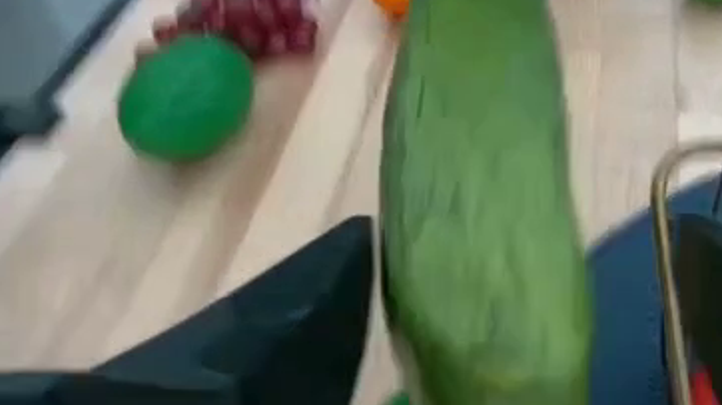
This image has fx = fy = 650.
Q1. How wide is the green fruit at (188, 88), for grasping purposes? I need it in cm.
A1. About 8.1 cm.

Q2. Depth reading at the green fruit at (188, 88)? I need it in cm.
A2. About 36.6 cm.

